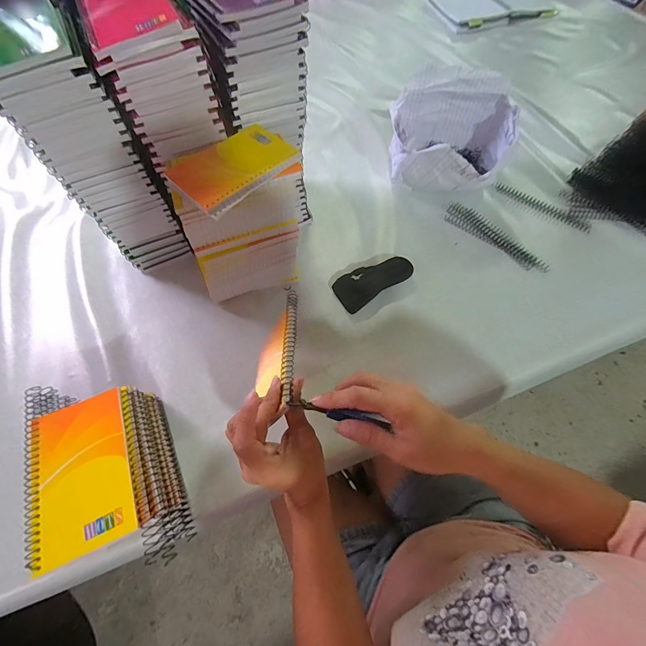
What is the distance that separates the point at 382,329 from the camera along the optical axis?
0.452 metres

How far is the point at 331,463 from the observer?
1.223ft

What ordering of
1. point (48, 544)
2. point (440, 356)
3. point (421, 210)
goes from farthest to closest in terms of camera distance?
point (421, 210)
point (440, 356)
point (48, 544)

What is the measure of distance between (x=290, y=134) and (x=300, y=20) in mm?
111

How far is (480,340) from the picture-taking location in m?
0.439

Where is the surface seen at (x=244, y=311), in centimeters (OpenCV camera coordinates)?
(-11.6, -1.8, 47.3)

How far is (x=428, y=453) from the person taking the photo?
269 millimetres

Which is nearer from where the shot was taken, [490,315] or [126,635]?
[490,315]

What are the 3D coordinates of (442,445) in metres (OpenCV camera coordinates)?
(0.099, 0.101, 0.269)

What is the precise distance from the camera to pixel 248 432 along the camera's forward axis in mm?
251

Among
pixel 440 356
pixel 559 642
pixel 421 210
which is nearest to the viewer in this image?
pixel 559 642

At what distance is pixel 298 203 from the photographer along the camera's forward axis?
517mm

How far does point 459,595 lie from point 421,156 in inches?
21.07

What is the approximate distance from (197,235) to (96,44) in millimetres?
177

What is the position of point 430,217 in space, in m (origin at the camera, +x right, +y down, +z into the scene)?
(0.183, -0.180, 0.549)

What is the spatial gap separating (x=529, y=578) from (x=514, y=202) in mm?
536

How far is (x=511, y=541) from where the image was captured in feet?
1.291

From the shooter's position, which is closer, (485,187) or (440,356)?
(440,356)

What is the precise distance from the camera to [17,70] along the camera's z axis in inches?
10.54

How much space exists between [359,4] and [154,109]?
95.7 cm

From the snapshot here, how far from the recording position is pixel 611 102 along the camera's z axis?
2.248ft

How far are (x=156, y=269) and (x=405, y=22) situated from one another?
961 mm

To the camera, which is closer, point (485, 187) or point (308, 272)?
point (308, 272)
